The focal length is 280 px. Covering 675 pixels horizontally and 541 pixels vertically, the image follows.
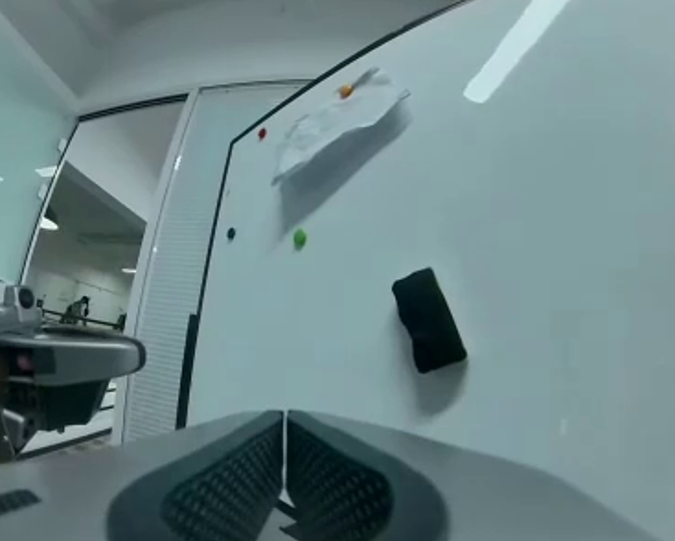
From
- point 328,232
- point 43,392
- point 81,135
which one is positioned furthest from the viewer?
point 81,135

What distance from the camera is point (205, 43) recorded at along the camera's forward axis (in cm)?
141.8

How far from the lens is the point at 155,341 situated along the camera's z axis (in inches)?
33.20

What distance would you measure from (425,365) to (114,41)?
117.39 inches

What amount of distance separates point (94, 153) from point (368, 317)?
2.083 meters

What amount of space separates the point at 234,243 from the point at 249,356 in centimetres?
28.8

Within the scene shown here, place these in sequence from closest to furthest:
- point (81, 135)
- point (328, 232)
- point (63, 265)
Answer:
point (328, 232)
point (81, 135)
point (63, 265)

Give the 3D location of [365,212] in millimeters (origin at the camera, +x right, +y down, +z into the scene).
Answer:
(44, -91, 437)

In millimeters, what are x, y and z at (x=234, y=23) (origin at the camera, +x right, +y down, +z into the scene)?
(-649, -1781, 1499)

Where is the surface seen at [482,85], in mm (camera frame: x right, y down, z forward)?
(230, -275, 367)

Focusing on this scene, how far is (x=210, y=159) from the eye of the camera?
1111 millimetres

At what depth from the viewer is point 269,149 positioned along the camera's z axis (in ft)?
2.217

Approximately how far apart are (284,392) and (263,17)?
2.304 meters

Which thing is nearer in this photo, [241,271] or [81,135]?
[241,271]

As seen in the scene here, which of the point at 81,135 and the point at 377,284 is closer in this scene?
the point at 377,284

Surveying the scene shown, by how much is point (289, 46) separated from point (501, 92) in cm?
159.8

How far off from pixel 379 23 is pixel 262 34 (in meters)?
0.779

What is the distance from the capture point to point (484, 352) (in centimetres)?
28.5

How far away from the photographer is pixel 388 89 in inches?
18.76

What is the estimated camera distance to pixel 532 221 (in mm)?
290

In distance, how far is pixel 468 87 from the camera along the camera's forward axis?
382 millimetres

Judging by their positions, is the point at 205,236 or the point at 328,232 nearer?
the point at 328,232

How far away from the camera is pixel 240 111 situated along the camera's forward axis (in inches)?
47.71
